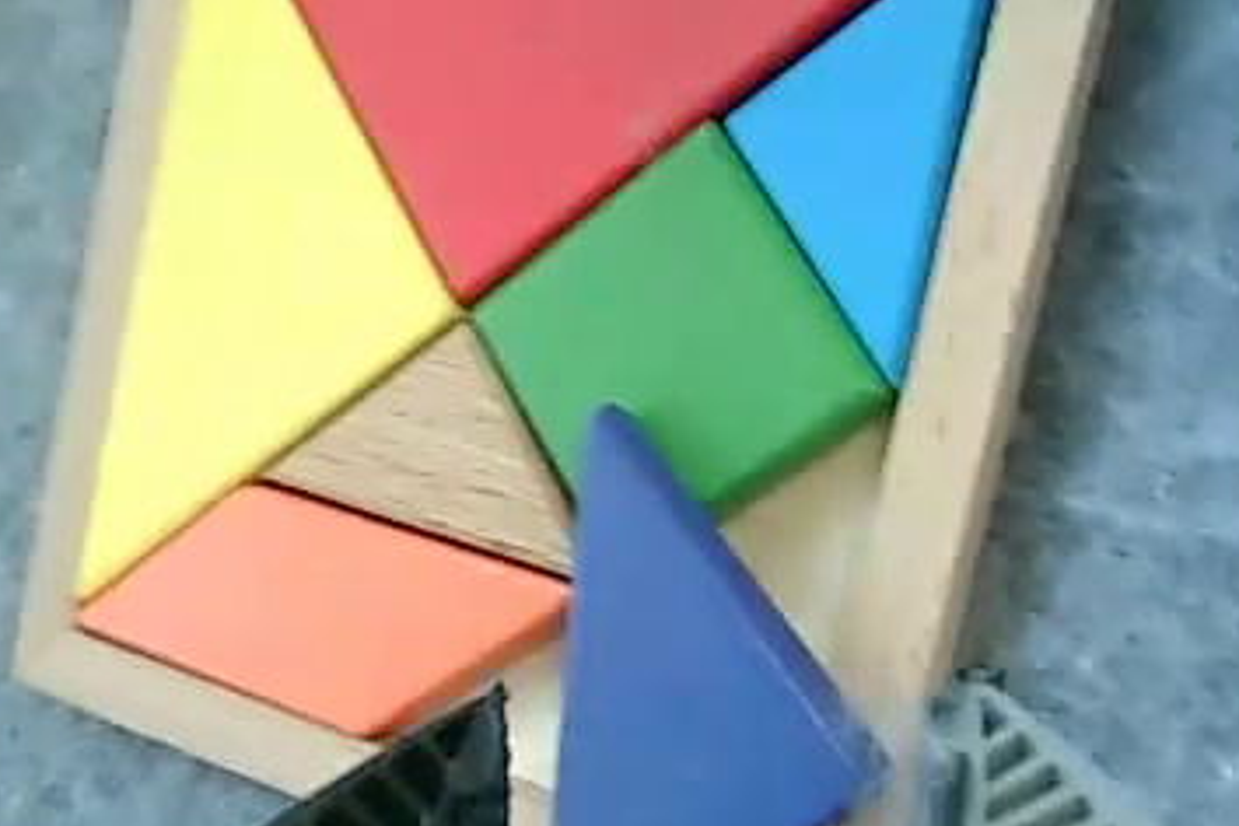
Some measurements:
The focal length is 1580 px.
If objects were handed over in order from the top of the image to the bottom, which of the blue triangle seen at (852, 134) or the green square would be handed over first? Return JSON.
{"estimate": "the blue triangle"}
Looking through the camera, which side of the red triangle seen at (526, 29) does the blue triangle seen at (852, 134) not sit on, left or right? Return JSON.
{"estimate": "left"}
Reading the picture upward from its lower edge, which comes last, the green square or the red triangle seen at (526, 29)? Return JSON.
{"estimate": "the red triangle"}
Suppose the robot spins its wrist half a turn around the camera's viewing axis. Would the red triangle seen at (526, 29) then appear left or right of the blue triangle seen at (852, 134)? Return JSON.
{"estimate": "right"}
